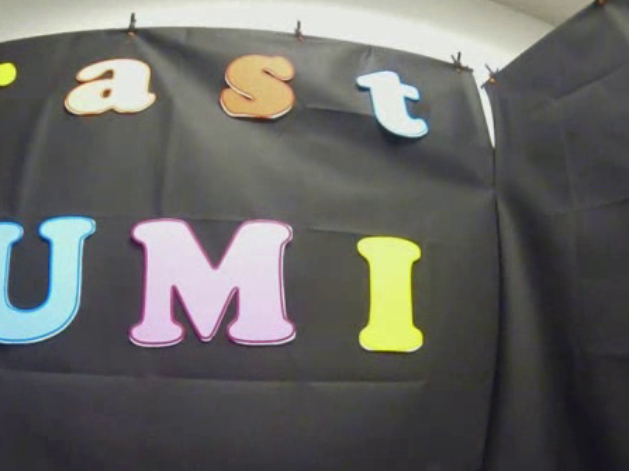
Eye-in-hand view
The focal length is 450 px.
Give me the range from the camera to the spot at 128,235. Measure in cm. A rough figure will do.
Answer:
around 91 cm
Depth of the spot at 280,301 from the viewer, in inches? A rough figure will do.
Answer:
around 37 in
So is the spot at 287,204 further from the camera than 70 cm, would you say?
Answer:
yes
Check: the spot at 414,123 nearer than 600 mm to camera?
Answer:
no
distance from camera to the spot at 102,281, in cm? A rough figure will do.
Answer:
around 86 cm
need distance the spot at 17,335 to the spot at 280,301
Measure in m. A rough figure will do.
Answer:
around 0.57 m
